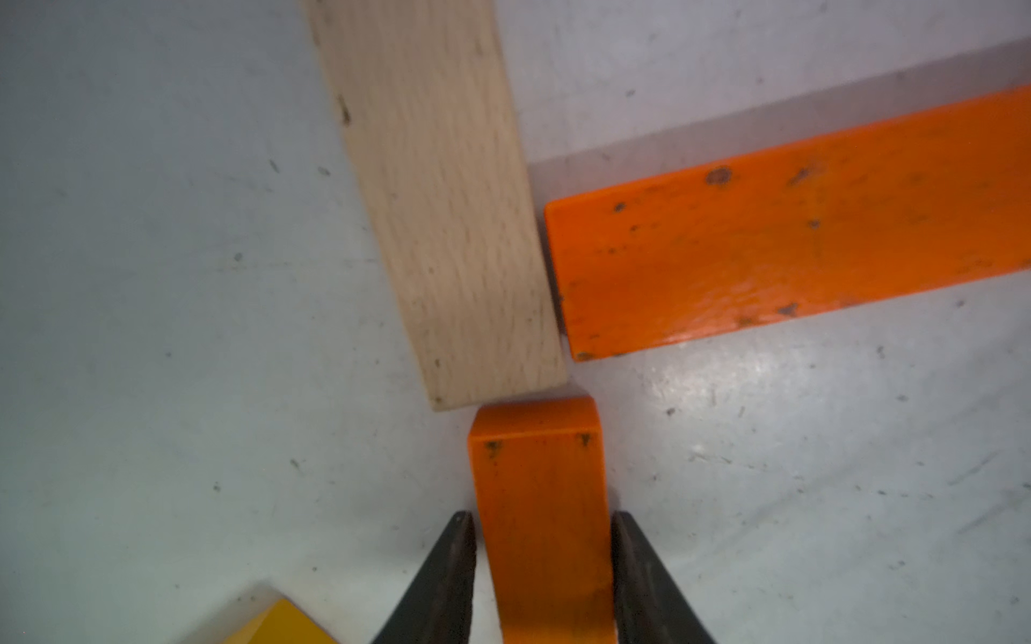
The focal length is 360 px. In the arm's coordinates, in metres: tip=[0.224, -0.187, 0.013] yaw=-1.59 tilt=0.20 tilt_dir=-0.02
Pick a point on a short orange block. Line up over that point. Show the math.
Short orange block: at (538, 463)
Where the gripper would land: (534, 528)
Offset right in the image ≈ 0.000 m
Offset up in the image ≈ 0.027 m
Image right, in the arm's axes = (cos(yaw), sin(yaw)) = (cos(-1.59), sin(-1.59)) = (-0.019, -1.000)
Image up, in the arm's axes = (-sin(yaw), cos(yaw)) = (1.000, -0.019)
Move = offset right × image right + offset up × image up = 0.000 × (-0.019, -1.000) + 0.027 × (1.000, -0.019) = (0.027, -0.001) m
Target = tip + move = (0.224, -0.187) + (0.027, -0.001) = (0.251, -0.188) m
Length of the move = √(0.027² + (-0.001)²) = 0.027 m
Already lined up (within 0.02 m)? 0.027 ≥ 0.02, so no
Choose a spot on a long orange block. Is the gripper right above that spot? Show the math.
Long orange block: at (792, 233)
Where the gripper would land: (534, 528)
Offset right in the image ≈ 0.045 m
Offset up in the image ≈ 0.071 m
Image right, in the arm's axes = (cos(yaw), sin(yaw)) = (cos(-1.59), sin(-1.59)) = (-0.019, -1.000)
Image up, in the arm's axes = (-sin(yaw), cos(yaw)) = (1.000, -0.019)
Move = offset right × image right + offset up × image up = 0.045 × (-0.019, -1.000) + 0.071 × (1.000, -0.019) = (0.070, -0.046) m
Target = tip + move = (0.224, -0.187) + (0.070, -0.046) = (0.294, -0.233) m
Length of the move = √(0.070² + (-0.046)²) = 0.084 m
Lined up (within 0.02 m)? 0.084 ≥ 0.02, so no
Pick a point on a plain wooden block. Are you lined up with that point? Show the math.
Plain wooden block: at (447, 212)
Where the gripper would land: (534, 528)
Offset right in the image ≈ -0.015 m
Offset up in the image ≈ 0.074 m
Image right, in the arm's axes = (cos(yaw), sin(yaw)) = (cos(-1.59), sin(-1.59)) = (-0.019, -1.000)
Image up, in the arm's axes = (-sin(yaw), cos(yaw)) = (1.000, -0.019)
Move = offset right × image right + offset up × image up = -0.015 × (-0.019, -1.000) + 0.074 × (1.000, -0.019) = (0.074, 0.014) m
Target = tip + move = (0.224, -0.187) + (0.074, 0.014) = (0.298, -0.173) m
Length of the move = √(0.074² + 0.014²) = 0.075 m
Lined up (within 0.02 m)? 0.075 ≥ 0.02, so no
